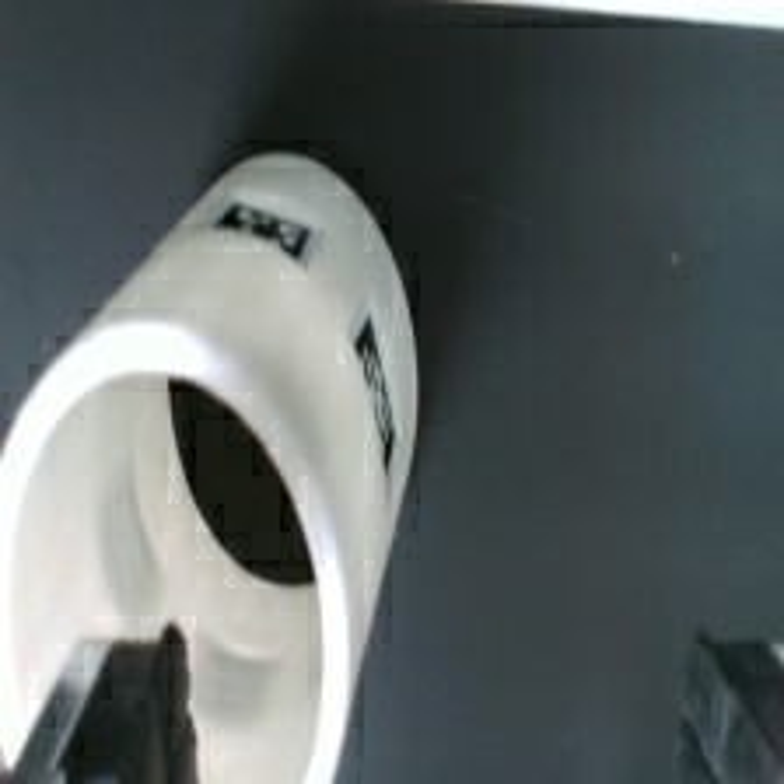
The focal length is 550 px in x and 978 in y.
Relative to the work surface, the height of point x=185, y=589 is 32 millimetres.
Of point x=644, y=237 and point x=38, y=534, point x=644, y=237 is lower.
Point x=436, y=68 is 0 millimetres above the work surface.
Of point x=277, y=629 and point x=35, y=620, point x=277, y=629 is lower.
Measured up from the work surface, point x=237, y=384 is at 99 millimetres.
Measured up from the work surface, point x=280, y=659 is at 41 millimetres.
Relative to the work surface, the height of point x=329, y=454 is 91 millimetres.
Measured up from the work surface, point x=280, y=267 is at 67 millimetres.
